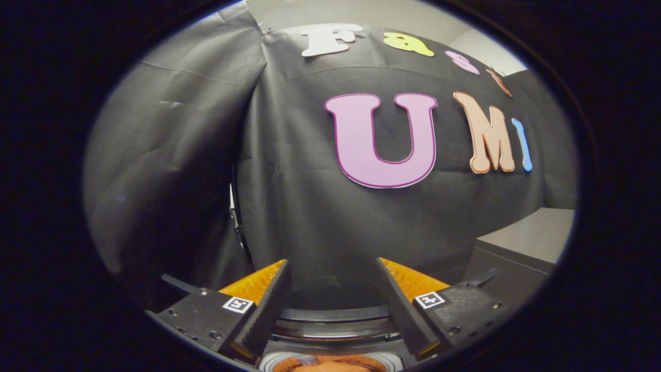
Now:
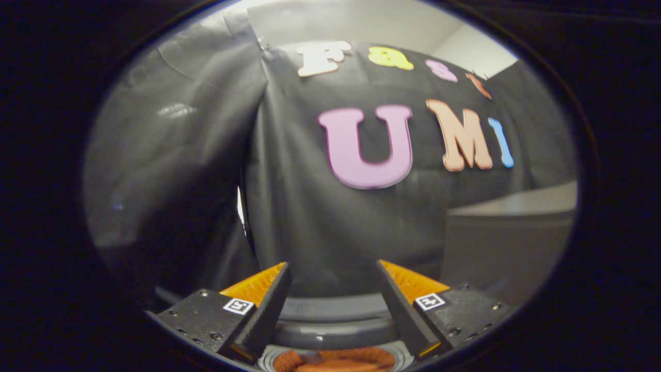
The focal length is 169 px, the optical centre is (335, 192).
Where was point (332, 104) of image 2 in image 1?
[342, 87]
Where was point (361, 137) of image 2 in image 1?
[376, 127]
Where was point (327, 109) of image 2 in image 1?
[336, 95]
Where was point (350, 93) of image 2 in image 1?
[363, 77]
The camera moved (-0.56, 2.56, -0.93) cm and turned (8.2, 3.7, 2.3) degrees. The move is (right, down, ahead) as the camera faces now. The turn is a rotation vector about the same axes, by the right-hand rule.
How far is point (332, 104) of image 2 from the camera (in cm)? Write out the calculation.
Same point in image 1: (342, 87)
Lens distortion: too large to triangulate
Depth ~ 44.0 cm
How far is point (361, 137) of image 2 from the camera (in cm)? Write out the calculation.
Same point in image 1: (376, 127)
Lens distortion: too large to triangulate
Depth ~ 43.4 cm
